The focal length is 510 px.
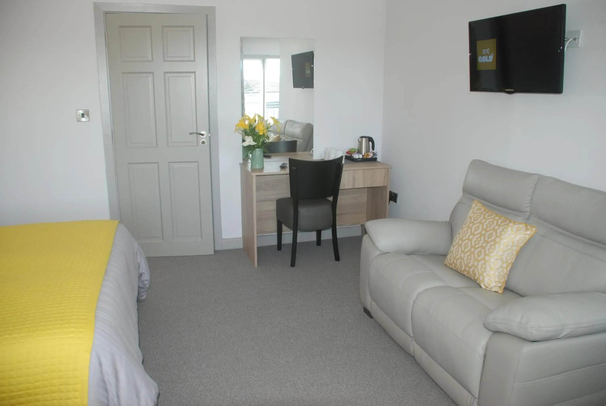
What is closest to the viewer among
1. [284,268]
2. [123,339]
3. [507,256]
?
[123,339]

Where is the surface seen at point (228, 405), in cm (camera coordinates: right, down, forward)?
(-34, 93, 234)

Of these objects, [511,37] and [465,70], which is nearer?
[511,37]

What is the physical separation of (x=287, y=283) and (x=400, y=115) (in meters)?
1.79

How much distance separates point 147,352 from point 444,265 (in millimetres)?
1708

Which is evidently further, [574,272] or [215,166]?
[215,166]

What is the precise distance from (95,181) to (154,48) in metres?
1.17

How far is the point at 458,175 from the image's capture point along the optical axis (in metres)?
3.63

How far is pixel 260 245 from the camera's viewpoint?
15.1 ft

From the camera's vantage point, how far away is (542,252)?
2453 millimetres

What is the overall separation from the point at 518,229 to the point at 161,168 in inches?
112

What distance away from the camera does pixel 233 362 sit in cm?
269

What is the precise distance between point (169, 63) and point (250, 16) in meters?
0.78

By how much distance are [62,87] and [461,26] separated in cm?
301

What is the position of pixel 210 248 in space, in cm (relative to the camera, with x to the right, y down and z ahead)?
(-79, 40, 440)

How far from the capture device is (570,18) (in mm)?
2609

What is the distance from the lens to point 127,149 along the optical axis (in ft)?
13.6

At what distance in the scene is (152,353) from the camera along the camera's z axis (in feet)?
9.11

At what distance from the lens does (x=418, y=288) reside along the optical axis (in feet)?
8.31

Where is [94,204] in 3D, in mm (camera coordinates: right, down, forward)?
(-1719, 16, 4207)

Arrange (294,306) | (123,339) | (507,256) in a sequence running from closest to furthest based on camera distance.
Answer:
(123,339)
(507,256)
(294,306)

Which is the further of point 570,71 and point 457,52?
point 457,52

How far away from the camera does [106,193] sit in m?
4.20
